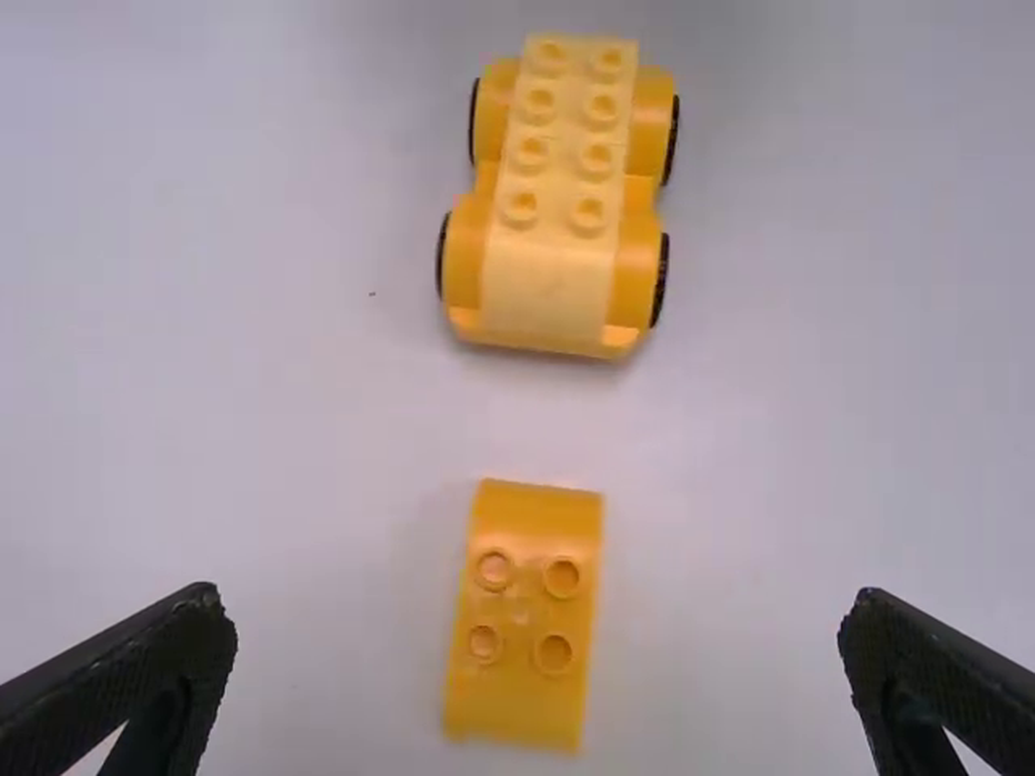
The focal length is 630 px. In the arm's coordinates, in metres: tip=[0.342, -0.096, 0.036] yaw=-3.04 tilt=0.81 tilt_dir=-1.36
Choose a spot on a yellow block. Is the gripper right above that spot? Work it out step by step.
Yellow block: at (523, 634)
Where the gripper would land: (558, 622)
Gap right in the picture ≈ -0.008 m
Gap up in the picture ≈ -0.003 m
Picture right, in the arm's axes = (cos(yaw), sin(yaw)) = (cos(-3.04), sin(-3.04)) = (-0.995, -0.101)
Picture up, in the arm's axes = (-sin(yaw), cos(yaw)) = (0.101, -0.995)
Move = gap right × picture right + gap up × picture up = -0.008 × (-0.995, -0.101) + (-0.003) × (0.101, -0.995) = (0.008, 0.004) m
New position = tip + move = (0.342, -0.096) + (0.008, 0.004) = (0.350, -0.092) m
Distance to move = √(0.008² + 0.004²) = 0.009 m
Lined up (within 0.02 m)? 0.009 < 0.02, so yes
